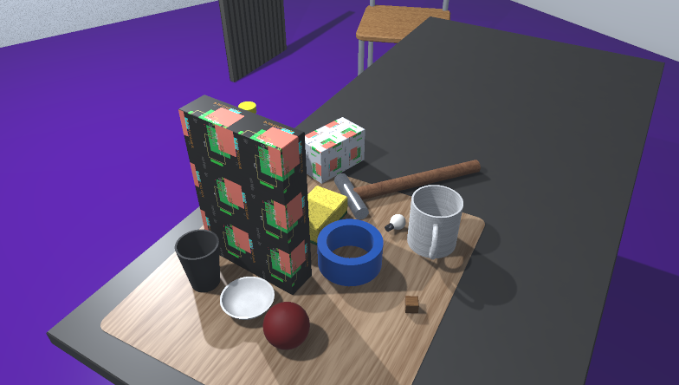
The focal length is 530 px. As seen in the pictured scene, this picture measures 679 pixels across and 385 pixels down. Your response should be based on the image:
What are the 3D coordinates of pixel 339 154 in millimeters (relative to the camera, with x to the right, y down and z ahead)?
(1, -74, 1041)

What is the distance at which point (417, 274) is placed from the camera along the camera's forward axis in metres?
0.86

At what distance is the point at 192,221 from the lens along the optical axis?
961 millimetres

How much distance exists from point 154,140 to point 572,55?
1959mm

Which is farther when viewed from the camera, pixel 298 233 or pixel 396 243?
pixel 396 243

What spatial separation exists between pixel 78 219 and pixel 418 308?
6.044 feet

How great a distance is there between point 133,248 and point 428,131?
4.482 ft

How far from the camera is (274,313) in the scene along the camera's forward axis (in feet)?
2.37

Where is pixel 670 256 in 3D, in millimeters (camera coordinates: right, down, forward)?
(1257, 242, 2023)

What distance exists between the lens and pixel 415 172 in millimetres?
1076

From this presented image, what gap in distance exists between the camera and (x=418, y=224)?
0.86 meters

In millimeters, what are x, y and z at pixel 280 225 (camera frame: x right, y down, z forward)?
(-83, 47, 743)

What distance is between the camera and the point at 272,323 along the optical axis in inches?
28.12

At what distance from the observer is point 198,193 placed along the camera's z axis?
32.42 inches

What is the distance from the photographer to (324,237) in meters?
0.86

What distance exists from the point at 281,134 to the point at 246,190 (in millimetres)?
109

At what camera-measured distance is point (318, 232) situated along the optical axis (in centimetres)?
89.1

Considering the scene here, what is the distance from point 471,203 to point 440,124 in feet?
0.92

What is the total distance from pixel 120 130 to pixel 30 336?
1.26m
